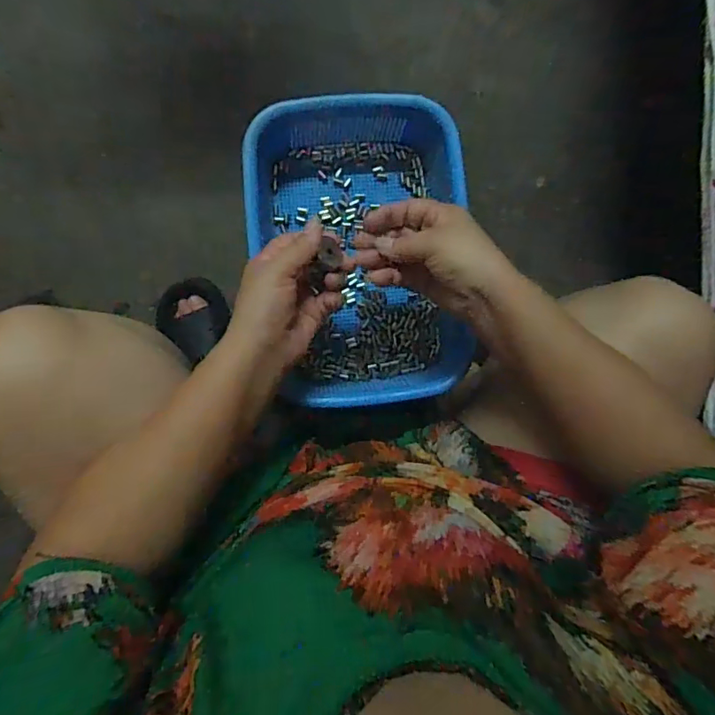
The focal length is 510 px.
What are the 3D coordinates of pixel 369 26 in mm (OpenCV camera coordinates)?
(20, -567, 866)

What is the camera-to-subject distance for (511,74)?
2.656 ft

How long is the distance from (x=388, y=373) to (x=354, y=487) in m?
0.143

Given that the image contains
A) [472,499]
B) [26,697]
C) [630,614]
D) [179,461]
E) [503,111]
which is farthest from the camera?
[503,111]

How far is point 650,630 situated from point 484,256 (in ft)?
0.858

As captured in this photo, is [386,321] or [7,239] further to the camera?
[7,239]

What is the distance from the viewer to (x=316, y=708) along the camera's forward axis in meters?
0.227

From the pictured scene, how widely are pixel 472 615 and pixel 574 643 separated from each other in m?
0.055

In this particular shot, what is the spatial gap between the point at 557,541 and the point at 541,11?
30.59 inches

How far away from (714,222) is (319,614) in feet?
1.626

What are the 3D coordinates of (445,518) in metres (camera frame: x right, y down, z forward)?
(0.070, 0.128, 0.400)

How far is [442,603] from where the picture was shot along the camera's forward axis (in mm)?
292

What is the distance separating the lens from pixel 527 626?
0.862 feet

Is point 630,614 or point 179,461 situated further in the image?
point 179,461

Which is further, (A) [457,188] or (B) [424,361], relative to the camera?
(B) [424,361]

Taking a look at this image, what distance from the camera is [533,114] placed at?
31.43 inches

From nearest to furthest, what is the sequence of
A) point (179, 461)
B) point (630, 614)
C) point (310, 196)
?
point (630, 614)
point (179, 461)
point (310, 196)

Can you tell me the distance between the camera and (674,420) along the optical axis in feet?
1.285

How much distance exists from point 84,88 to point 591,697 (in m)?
1.046

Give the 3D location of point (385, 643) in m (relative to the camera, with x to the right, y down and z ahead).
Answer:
(0.015, 0.151, 0.266)

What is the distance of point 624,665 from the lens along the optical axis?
0.255m

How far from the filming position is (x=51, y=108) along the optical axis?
85.7 centimetres

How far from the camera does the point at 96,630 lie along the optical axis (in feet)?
0.921
